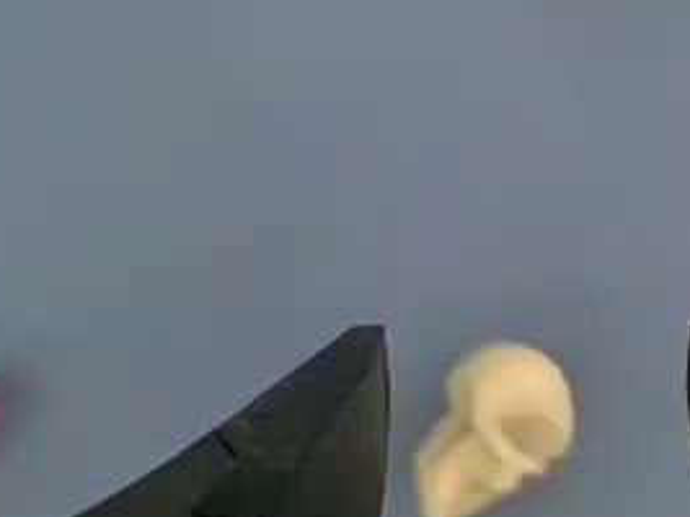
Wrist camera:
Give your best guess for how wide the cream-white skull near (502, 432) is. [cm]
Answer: 3.0 centimetres
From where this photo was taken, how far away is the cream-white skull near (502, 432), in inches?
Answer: 5.6 inches
